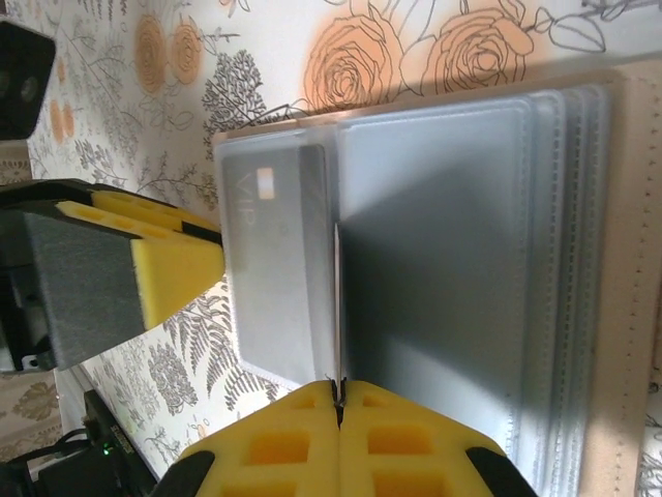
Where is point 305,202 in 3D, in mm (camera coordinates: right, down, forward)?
(-9, -15, 130)

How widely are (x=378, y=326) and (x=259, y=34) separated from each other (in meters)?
0.116

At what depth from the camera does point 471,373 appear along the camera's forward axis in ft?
0.324

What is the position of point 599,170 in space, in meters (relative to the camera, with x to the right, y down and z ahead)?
(0.055, -0.016, 0.083)

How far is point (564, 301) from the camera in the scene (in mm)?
90

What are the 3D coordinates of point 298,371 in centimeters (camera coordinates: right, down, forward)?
(-1.3, 4.5, 14.7)

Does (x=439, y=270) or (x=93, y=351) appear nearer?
(x=439, y=270)

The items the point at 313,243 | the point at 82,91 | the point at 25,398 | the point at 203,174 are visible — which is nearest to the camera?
the point at 313,243

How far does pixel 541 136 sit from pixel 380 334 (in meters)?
0.065

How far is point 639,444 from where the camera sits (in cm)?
8.7

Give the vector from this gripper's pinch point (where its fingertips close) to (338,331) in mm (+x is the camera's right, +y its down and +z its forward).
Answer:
(0, -15, 6)

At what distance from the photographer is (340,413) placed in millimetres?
74

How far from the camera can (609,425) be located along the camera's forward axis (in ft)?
0.296

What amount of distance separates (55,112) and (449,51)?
0.393m

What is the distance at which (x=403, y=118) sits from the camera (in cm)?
10.1

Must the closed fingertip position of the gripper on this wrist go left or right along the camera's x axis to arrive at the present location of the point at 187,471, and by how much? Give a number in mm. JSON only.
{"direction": "left", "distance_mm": 22}

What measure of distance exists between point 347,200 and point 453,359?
0.052m

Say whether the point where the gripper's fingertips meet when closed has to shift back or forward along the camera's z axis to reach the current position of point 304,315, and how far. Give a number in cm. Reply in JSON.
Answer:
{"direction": "forward", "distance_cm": 4.6}

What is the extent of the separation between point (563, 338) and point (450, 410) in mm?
34

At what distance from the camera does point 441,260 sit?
0.099 meters

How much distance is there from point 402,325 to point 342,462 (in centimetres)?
5.4

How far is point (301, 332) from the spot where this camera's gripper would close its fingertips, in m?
0.050

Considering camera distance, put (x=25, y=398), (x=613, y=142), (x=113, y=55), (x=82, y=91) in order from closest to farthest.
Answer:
1. (x=613, y=142)
2. (x=113, y=55)
3. (x=82, y=91)
4. (x=25, y=398)

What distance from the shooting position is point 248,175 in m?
0.151

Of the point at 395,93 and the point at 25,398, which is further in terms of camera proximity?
the point at 25,398

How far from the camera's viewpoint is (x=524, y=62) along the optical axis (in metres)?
0.090
